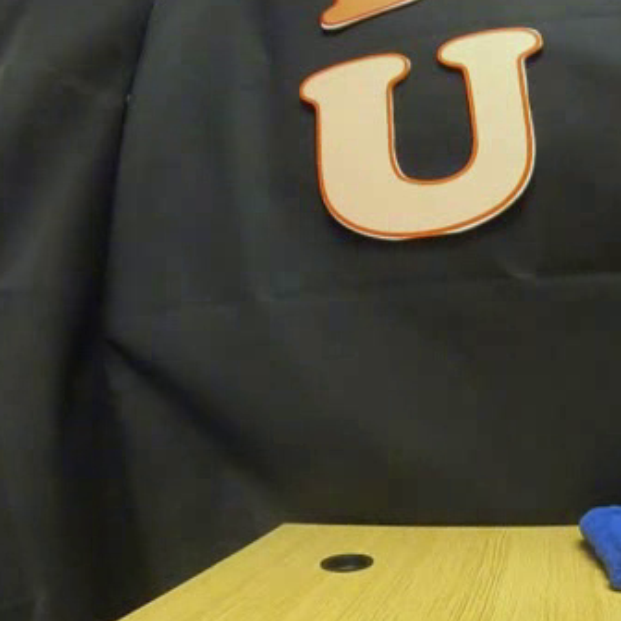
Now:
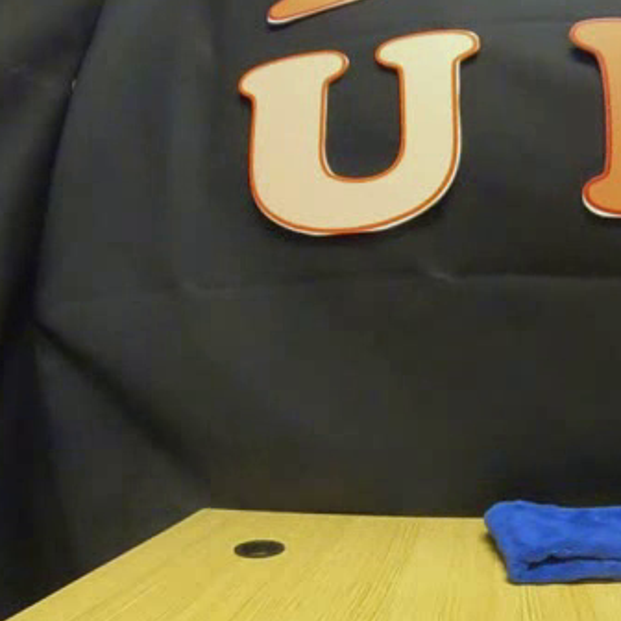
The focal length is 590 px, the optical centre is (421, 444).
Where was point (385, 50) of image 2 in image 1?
[446, 51]
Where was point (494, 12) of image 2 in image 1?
[550, 8]
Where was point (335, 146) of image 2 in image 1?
[405, 149]
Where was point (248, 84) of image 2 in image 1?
[309, 90]
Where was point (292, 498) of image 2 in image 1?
[380, 509]
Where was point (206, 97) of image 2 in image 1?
[265, 104]
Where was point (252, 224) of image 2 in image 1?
[325, 231]
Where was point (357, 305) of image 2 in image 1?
[441, 309]
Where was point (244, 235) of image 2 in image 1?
[317, 242]
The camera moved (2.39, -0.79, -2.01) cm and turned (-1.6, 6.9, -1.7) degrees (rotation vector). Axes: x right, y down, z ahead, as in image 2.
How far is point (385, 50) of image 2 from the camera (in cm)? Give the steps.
In image 1: (446, 51)
Lens distortion: too large to triangulate
Estimated depth ≈ 57.1 cm
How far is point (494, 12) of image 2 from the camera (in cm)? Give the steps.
In image 1: (550, 8)
Lens distortion: too large to triangulate
Estimated depth ≈ 53.2 cm
